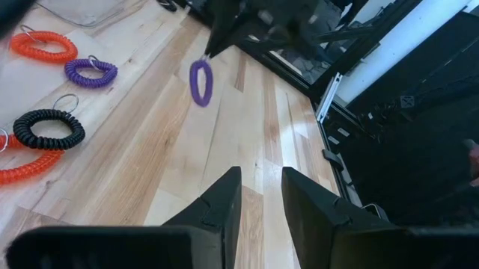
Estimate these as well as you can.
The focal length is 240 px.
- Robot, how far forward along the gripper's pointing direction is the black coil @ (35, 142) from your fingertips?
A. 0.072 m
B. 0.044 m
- A. 0.072 m
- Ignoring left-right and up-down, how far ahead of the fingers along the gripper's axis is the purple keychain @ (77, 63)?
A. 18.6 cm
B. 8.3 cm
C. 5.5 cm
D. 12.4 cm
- A. 18.6 cm
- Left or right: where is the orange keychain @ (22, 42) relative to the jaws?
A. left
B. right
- A. left
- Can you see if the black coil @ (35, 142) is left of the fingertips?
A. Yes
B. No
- A. Yes
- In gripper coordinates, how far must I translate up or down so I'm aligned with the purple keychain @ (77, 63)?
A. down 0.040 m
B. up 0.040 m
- B. up 0.040 m
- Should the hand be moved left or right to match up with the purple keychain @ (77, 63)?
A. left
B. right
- A. left
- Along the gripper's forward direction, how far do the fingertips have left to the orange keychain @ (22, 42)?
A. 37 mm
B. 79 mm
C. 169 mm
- C. 169 mm
